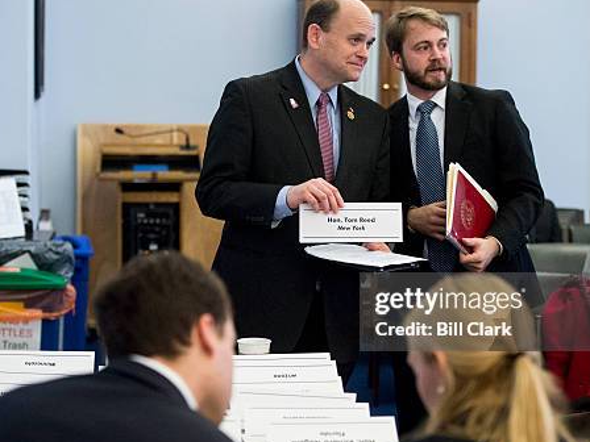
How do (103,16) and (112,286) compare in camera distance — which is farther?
(103,16)

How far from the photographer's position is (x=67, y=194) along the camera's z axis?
384 inches

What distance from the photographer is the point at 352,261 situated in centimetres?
356

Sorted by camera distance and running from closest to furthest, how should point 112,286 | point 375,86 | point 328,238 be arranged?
point 112,286 → point 328,238 → point 375,86

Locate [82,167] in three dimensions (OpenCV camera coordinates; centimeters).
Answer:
(-158, -40, 961)

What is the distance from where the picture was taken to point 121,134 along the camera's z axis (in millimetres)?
9681

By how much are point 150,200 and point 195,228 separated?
407 millimetres

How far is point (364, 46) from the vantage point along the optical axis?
3863 mm

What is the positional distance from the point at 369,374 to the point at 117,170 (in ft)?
9.22

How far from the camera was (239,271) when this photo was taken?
380 cm

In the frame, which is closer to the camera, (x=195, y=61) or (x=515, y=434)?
(x=515, y=434)

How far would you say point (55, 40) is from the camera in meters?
9.72

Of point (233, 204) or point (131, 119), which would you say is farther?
point (131, 119)

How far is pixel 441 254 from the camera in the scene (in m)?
3.87

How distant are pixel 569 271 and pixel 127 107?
180 inches

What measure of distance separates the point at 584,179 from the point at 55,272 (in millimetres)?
5602

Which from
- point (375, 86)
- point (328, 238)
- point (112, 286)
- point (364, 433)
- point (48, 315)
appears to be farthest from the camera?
point (375, 86)

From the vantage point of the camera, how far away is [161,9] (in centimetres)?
983

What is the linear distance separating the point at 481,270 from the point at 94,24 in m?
6.52

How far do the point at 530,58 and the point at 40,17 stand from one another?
13.0ft

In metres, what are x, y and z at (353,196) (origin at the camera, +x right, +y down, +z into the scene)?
(0.17, -0.07, 3.74)

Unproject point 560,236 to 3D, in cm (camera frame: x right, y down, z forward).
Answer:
(176, 10, 862)

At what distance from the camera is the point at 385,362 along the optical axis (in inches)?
265
